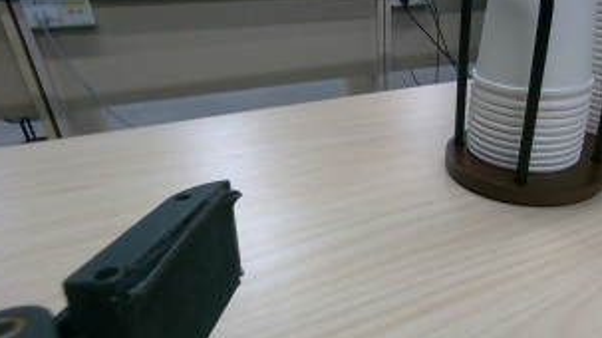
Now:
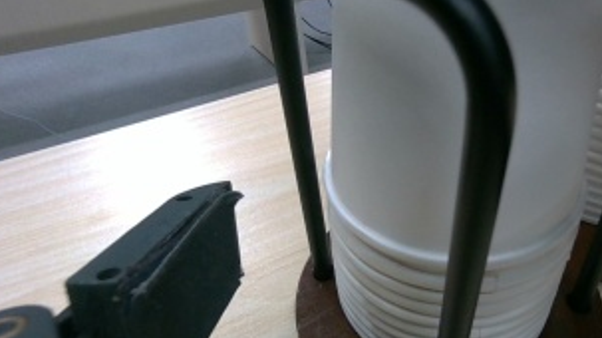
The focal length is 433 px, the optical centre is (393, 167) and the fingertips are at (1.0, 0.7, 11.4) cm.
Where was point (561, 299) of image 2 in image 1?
[586, 159]
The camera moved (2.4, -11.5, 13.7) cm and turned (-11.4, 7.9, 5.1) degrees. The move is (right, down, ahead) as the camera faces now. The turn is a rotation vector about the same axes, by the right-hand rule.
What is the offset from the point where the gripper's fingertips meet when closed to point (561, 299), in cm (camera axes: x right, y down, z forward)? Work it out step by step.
Same point in image 1: (586, 159)
Lens distortion: small
Without the rotation = (586, 159) rotated by (11.4, -7.9, -5.1) degrees = (517, 60)
Disparity in y = 60 - 299 = -239 px
Pixels from centre = 60 - 167 = -107 px
Depth = (focal length * move down - pixels from centre * move ahead) / disparity = (433 * (-11.5) - (-107) * 13.7) / (-239) = (-4979.5 - (-1465.9)) / (-239) = -3513.6 / (-239) = 14.7 cm
Right of the camera = (x - centre x) * depth / focal length = (561 - 393) * 14.7 / 433 = 5.7 cm
Down from the camera = (y - centre y) * depth / focal length = (299 - 167) * 14.7 / 433 = 4.5 cm
Offset = (right, down, depth) - fingertips = (5.7, 4.5, 14.7) - (1.0, 0.7, 11.4) = (4.7, 3.8, 3.3) cm
Between the fingers? no
